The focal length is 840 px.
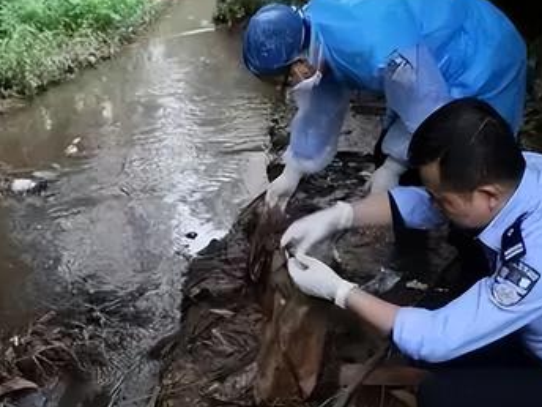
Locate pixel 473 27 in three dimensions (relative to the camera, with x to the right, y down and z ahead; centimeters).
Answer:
(68, -59, 282)

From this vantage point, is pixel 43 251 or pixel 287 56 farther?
pixel 43 251

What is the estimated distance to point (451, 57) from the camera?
2.77m

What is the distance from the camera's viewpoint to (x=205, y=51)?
8495mm

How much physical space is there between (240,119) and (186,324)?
3.20m

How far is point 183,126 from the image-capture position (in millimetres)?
6459

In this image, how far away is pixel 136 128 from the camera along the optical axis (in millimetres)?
6494

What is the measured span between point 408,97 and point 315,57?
373 mm

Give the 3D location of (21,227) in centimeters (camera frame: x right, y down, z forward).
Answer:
(-145, 14, 502)

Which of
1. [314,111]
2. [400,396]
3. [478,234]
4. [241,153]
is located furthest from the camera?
[241,153]

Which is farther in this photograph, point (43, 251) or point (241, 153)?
point (241, 153)

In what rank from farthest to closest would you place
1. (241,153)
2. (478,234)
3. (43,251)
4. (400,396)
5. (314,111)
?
1. (241,153)
2. (43,251)
3. (314,111)
4. (400,396)
5. (478,234)

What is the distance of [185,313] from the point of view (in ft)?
12.1

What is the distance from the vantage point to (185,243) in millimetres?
4686

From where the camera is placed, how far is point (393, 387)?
102 inches

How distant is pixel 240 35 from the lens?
899 centimetres

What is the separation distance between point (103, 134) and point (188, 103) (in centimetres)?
88

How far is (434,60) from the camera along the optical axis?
8.89ft

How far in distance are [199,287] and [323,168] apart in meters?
0.74

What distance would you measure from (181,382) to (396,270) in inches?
34.5

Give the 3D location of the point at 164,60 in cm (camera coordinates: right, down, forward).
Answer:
(-103, -138, 827)

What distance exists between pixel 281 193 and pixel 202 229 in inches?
58.3

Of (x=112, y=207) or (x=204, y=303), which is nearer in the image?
(x=204, y=303)
